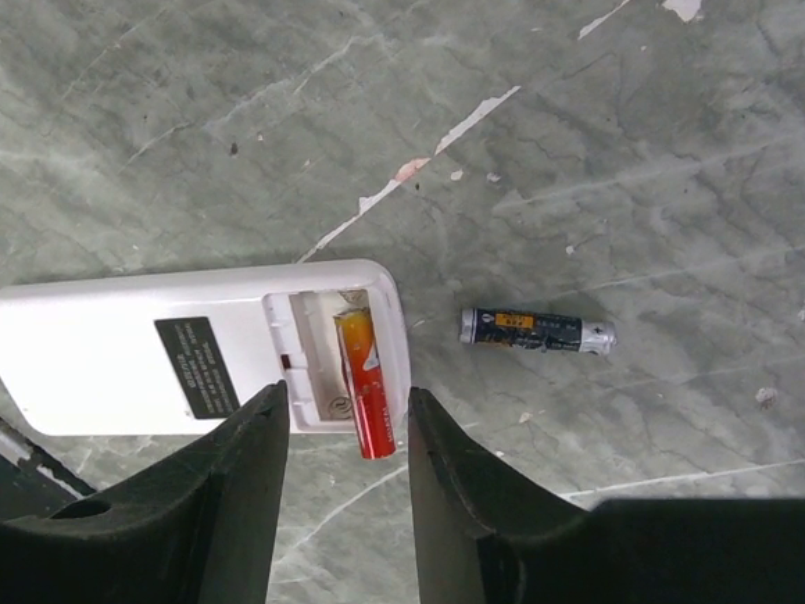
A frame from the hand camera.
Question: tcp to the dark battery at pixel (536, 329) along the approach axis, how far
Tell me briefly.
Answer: 1 inch more.

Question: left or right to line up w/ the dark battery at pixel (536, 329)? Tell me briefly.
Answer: My answer: right.

